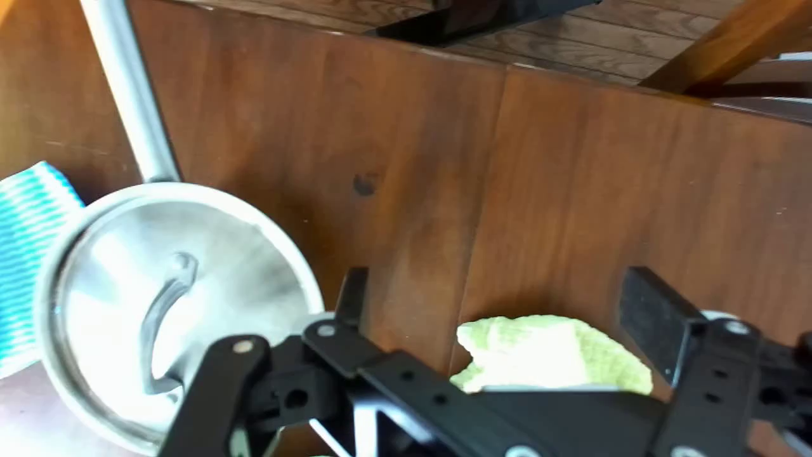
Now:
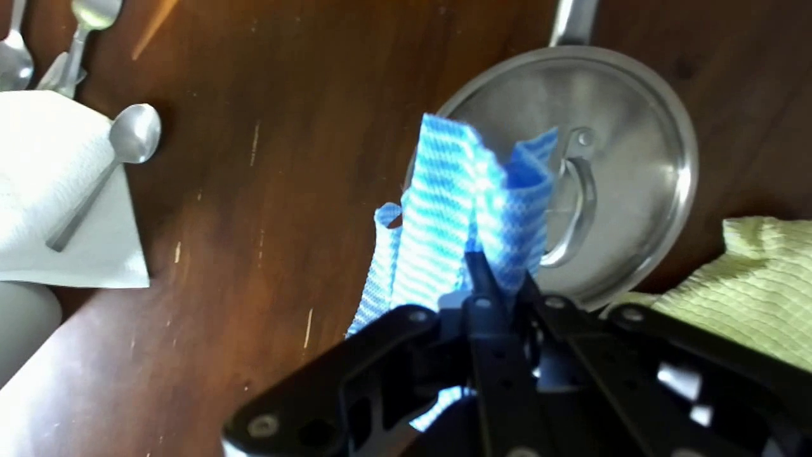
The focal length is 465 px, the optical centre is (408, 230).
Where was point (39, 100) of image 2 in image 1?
out of view
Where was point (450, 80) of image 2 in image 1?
hidden
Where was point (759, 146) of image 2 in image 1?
[470, 247]
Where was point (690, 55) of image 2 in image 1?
[365, 173]
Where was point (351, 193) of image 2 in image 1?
hidden
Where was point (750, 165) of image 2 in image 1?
[469, 266]
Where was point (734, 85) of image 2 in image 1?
[420, 194]
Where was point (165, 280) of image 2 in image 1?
out of view
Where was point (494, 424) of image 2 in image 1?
on the gripper
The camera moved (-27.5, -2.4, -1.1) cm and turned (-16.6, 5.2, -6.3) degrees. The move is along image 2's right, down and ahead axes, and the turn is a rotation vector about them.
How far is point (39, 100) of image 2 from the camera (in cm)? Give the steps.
Same point in image 1: out of view, so can't triangulate
Depth: about 33.0 cm
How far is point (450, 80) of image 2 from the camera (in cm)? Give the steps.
Same point in image 1: hidden, so can't triangulate
Depth: about 35.5 cm
